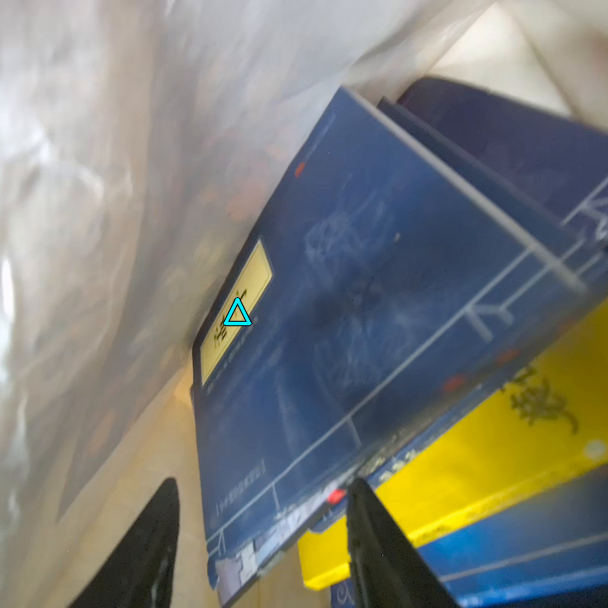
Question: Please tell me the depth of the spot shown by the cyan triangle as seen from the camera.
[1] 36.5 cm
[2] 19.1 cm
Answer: [2] 19.1 cm

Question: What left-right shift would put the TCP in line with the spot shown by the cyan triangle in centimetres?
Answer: left 1.5 cm

